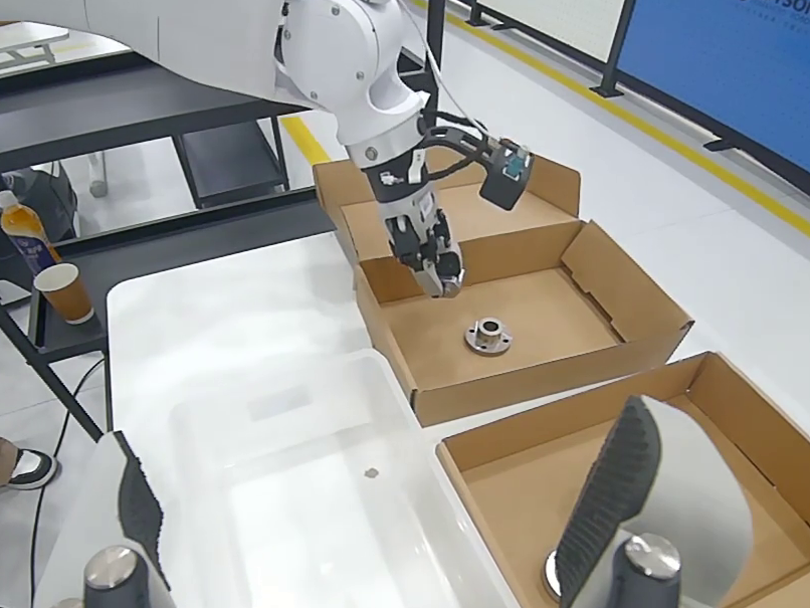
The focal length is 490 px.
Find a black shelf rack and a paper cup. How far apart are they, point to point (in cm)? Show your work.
Black shelf rack: at (63, 115), depth ≈ 74.2 cm
Paper cup: at (63, 294), depth ≈ 87.0 cm
Difference across the image ≈ 27.5 cm
Depth difference = 87.0 − 74.2 = 12.8 cm
Straight-line distance = √(difference across the image² + depth difference²) = √(27.5² + 12.8²) = 30.3 cm
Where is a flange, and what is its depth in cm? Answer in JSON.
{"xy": [488, 338], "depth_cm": 56.2}
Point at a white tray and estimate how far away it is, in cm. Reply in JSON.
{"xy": [244, 545], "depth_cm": 42.1}
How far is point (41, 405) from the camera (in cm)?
126.6
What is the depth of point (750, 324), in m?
1.410
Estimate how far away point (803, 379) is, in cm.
127.2
